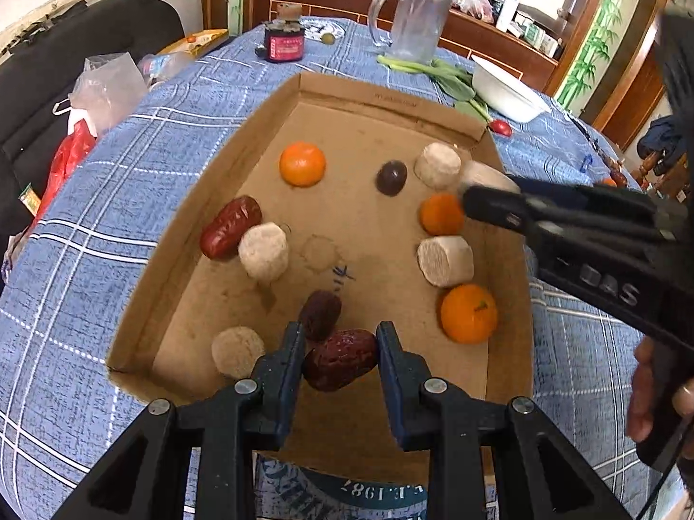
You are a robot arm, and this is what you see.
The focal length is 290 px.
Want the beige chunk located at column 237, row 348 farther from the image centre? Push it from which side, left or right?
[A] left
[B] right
[B]

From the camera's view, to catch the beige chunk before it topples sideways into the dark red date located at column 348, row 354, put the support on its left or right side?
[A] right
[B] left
[A]

